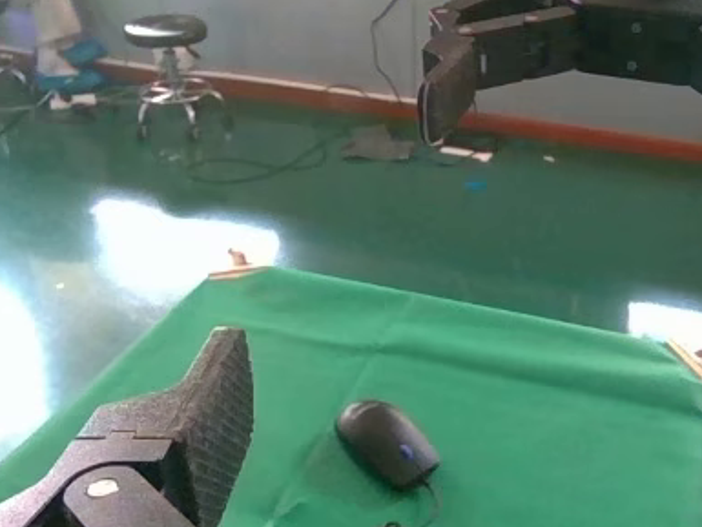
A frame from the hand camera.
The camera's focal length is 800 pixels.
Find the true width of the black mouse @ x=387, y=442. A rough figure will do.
6 centimeters
